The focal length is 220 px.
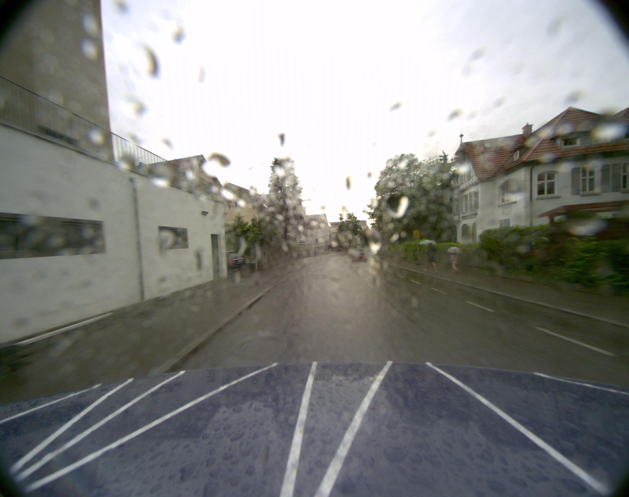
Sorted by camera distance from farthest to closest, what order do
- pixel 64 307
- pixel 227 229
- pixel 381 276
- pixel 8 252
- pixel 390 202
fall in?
pixel 390 202 → pixel 227 229 → pixel 381 276 → pixel 8 252 → pixel 64 307

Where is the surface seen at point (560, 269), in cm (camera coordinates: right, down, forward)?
(786, 57, 709)

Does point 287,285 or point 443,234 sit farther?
point 443,234

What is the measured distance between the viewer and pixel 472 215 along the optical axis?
24.2m

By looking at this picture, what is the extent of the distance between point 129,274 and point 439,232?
36756mm

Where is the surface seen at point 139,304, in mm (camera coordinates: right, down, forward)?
(-4641, 1410, 5830)

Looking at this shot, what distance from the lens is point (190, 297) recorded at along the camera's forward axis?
8052 millimetres

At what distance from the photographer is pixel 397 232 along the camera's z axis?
36.4 meters

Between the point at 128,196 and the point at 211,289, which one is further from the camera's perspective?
the point at 211,289

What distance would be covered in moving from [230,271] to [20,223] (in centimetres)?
860

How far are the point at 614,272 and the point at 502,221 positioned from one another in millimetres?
18103

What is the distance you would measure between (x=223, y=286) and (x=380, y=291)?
21.1 feet

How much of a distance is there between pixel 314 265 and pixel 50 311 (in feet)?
59.6

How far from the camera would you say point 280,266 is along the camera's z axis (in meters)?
18.5

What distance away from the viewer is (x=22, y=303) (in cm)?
368

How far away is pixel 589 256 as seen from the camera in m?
6.01

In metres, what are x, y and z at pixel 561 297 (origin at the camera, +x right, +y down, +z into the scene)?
(7.21, 1.36, 6.48)

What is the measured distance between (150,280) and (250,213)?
29314 millimetres

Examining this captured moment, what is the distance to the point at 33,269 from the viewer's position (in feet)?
12.6

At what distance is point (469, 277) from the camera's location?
1066 centimetres

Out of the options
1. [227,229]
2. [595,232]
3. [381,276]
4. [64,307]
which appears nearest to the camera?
[64,307]

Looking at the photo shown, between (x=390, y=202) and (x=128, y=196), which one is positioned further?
(x=390, y=202)

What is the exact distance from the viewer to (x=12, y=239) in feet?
17.2
